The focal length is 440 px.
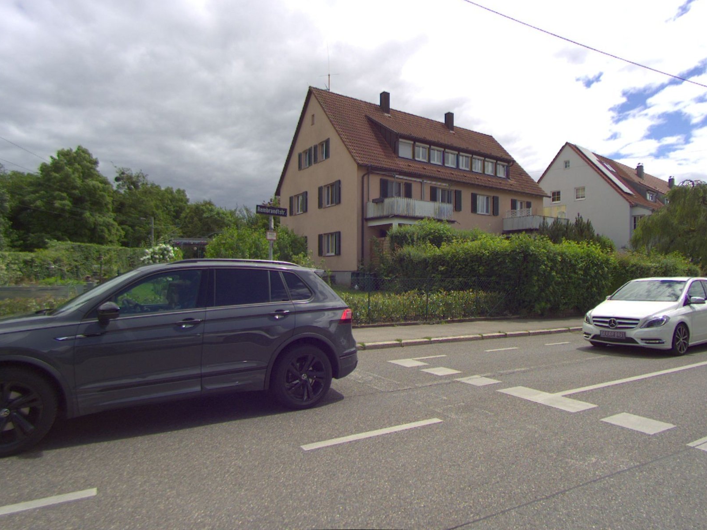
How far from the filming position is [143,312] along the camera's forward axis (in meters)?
4.11

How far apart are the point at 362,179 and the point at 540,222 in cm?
1100

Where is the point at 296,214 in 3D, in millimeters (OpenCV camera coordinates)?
(-3869, -3325, 29777)

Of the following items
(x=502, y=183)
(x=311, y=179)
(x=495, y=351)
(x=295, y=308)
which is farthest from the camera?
(x=502, y=183)

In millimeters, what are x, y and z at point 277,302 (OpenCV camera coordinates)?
(-834, 399, 4814)

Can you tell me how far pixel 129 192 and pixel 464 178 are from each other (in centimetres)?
6864

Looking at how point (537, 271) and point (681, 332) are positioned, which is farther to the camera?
point (537, 271)

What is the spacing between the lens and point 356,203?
23.9 meters

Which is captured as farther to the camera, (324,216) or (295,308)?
(324,216)

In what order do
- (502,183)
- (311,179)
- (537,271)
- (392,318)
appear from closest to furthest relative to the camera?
(392,318) → (537,271) → (311,179) → (502,183)

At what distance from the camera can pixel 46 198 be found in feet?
200

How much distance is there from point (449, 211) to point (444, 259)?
7980 millimetres

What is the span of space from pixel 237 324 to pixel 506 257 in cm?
1234

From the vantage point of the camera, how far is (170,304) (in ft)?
15.3

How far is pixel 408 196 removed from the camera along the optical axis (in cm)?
2263

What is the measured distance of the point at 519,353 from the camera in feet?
27.2

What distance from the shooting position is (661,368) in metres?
6.77

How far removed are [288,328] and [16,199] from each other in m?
73.1

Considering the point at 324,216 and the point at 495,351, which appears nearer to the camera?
the point at 495,351

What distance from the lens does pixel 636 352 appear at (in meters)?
8.28

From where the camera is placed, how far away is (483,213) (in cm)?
2969

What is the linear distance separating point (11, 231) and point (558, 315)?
67.1m

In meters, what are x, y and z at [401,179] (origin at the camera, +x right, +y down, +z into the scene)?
(2.81, -4.81, 25.66)
